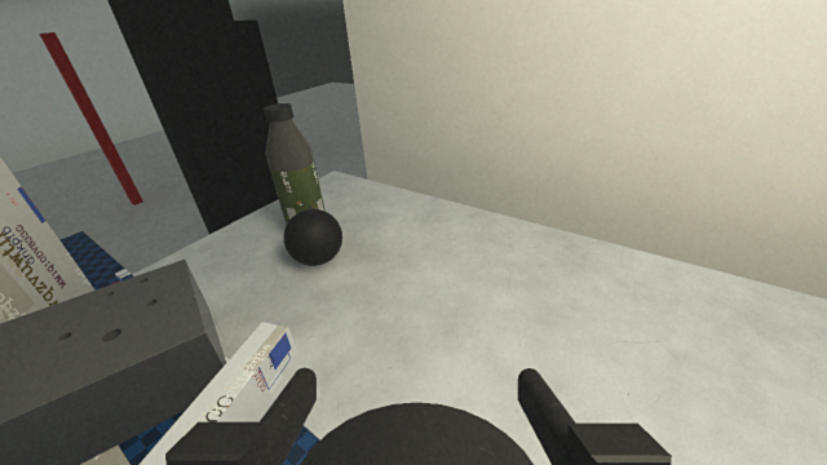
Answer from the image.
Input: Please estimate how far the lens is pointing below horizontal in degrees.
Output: 33
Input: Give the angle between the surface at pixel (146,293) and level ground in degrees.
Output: 1
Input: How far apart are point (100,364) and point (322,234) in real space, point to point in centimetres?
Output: 20.8
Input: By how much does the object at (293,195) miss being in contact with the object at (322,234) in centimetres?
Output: 1.4
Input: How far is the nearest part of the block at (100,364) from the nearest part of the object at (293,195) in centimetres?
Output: 13.4
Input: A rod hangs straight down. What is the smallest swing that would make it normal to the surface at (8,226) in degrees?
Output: 90
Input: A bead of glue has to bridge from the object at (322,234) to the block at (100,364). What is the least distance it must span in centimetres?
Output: 9.3
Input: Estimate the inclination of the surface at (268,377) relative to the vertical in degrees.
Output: 0
